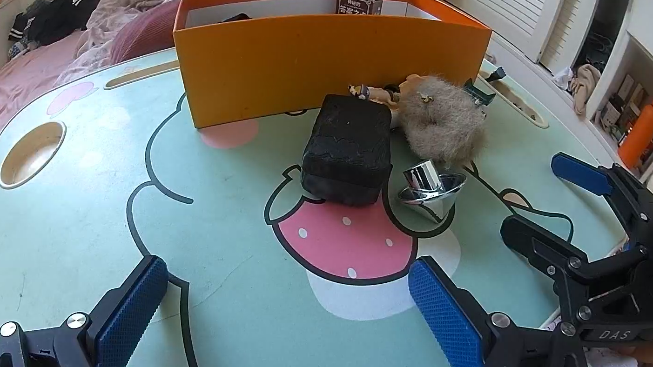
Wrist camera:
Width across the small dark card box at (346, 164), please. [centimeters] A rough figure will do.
approx. 4 cm
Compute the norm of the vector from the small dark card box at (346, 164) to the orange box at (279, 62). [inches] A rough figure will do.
approx. 3 in
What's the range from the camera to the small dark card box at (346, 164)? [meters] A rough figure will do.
approx. 0.13 m
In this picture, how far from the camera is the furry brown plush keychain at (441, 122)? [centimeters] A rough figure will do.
approx. 15 cm
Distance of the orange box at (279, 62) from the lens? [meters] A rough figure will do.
approx. 0.16 m
